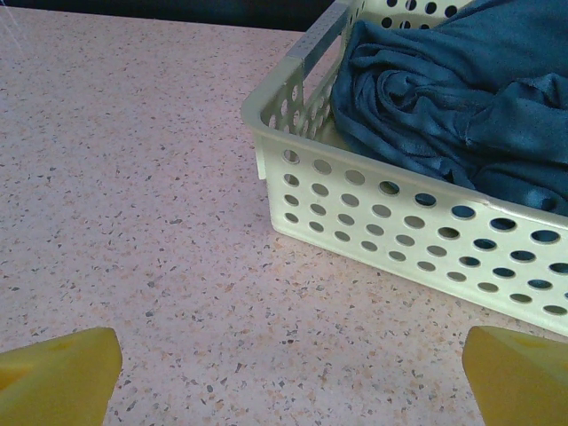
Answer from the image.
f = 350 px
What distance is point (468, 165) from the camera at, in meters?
0.206 m

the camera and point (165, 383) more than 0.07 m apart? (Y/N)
Y

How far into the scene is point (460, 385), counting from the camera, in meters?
0.161 m

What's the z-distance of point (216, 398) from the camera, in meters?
0.156 m

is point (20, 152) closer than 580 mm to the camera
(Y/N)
Y

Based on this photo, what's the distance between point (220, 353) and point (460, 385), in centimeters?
11.4 cm

